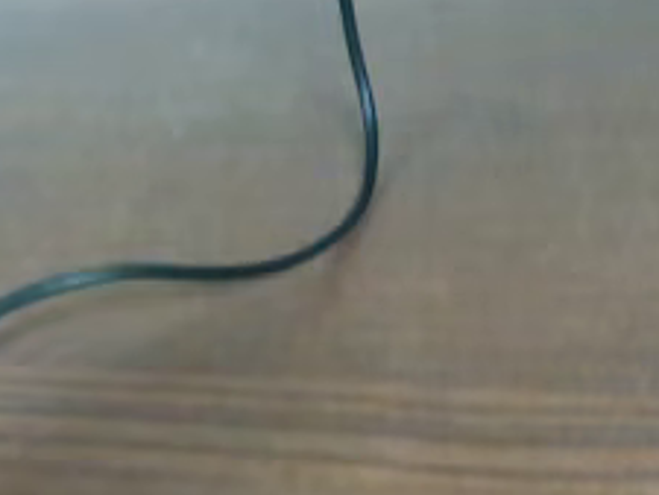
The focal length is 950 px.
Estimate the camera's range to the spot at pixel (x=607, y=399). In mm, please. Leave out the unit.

251

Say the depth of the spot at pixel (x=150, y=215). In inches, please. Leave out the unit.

13.5

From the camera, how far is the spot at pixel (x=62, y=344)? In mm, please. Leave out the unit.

301

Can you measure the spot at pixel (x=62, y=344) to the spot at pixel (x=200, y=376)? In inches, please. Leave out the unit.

2.0

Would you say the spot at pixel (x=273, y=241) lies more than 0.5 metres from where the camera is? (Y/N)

N

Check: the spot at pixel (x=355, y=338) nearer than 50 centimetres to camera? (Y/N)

Y

